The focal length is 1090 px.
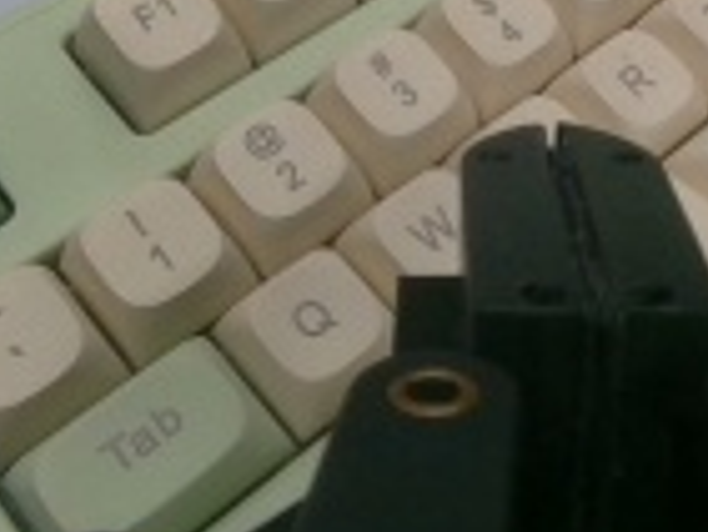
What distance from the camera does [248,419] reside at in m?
0.12

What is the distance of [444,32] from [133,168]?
4.6 cm

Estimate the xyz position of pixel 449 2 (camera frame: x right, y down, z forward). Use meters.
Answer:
(0.013, -0.037, 0.148)

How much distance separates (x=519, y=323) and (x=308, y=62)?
83 millimetres

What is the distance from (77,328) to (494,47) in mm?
65

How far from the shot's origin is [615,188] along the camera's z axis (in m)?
0.09

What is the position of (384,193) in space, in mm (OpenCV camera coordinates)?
(4, -10, 143)

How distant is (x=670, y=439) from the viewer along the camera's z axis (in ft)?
0.25

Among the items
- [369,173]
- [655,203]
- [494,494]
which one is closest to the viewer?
[494,494]

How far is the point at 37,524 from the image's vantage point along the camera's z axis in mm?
122

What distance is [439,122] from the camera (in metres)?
0.14

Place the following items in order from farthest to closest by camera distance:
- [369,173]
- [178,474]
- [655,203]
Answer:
[369,173] > [178,474] > [655,203]

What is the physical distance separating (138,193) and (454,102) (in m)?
0.04

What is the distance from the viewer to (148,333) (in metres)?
0.13

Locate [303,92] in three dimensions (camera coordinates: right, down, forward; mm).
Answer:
(-7, -24, 150)

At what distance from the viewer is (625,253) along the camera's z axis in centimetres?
8.1

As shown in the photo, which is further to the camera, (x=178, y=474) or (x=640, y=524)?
(x=178, y=474)

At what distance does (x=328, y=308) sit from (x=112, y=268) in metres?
0.03

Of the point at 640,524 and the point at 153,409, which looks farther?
the point at 153,409

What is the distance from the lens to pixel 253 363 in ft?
0.42

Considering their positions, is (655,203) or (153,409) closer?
(655,203)

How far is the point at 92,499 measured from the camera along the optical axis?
120 mm

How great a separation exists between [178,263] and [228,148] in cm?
1.6
